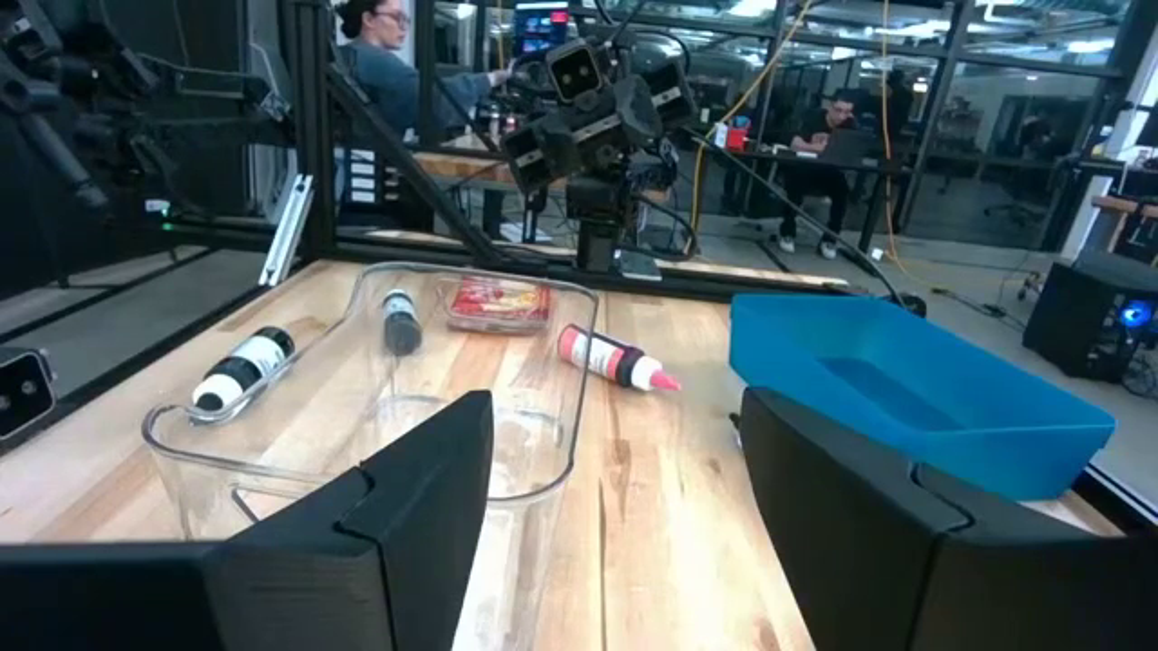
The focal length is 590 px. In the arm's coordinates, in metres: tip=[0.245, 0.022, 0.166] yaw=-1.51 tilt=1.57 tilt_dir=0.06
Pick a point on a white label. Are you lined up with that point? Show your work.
White label: pixel (259, 351)
Going straight down, the gripper lands: below the image
Error right in the image ≈ -0.242 m
Error up in the image ≈ 0.309 m
Image right, in the arm's axes = (cos(yaw), sin(yaw)) = (cos(-1.51), sin(-1.51)) = (0.061, -0.998)
Image up, in the arm's axes = (-sin(yaw), cos(yaw)) = (0.998, 0.061)
Move = error right × image right + error up × image up = -0.242 × (0.061, -0.998) + 0.309 × (0.998, 0.061) = (0.294, 0.260) m
Target = tip + move = (0.245, 0.022) + (0.294, 0.260) = (0.539, 0.282) m
Distance to move = √(0.294² + 0.260²) = 0.392 m
Lined up (within 0.02 m)? 0.392 ≥ 0.02, so no
